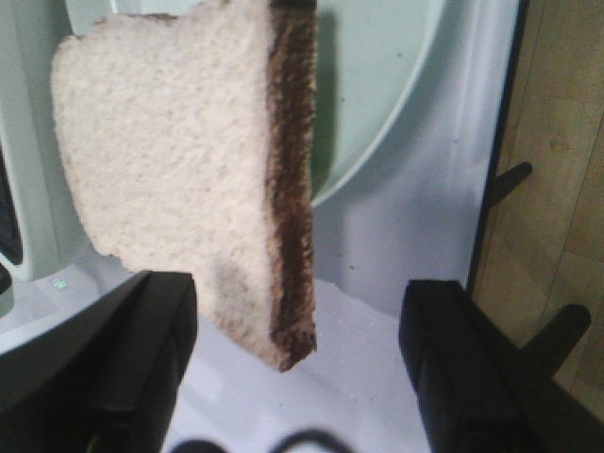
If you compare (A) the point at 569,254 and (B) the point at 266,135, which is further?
(A) the point at 569,254

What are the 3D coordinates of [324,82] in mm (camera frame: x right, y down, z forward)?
(7, -39, 146)

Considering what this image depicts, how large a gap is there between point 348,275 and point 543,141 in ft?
2.783

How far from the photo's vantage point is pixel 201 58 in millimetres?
133

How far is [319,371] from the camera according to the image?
0.628 feet

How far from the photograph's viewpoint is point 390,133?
0.139 m

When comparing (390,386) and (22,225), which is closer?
(390,386)

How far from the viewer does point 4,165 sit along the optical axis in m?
0.213

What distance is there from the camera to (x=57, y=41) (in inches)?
8.55

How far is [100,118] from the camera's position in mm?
182

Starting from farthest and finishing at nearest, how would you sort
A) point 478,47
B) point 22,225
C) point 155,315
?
1. point 22,225
2. point 478,47
3. point 155,315

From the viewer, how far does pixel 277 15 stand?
0.375 ft

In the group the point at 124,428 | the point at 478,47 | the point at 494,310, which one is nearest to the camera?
the point at 124,428

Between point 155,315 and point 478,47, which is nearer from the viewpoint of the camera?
point 155,315

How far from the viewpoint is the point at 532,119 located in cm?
88.4

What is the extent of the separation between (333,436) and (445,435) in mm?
129

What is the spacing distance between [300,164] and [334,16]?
4.7 cm

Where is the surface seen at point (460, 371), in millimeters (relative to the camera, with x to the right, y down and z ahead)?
(28, 29, 82)

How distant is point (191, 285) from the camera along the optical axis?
10.8 cm

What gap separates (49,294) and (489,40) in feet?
1.410

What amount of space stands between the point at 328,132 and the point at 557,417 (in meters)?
0.101

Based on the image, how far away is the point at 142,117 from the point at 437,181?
0.101 meters

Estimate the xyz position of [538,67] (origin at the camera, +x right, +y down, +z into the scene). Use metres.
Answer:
(0.431, -0.253, 0.855)
